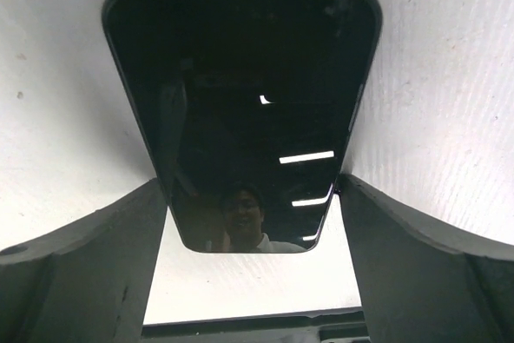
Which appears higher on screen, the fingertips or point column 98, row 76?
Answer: point column 98, row 76
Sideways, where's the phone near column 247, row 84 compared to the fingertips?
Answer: left by 0.1 centimeters
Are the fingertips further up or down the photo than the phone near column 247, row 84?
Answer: down
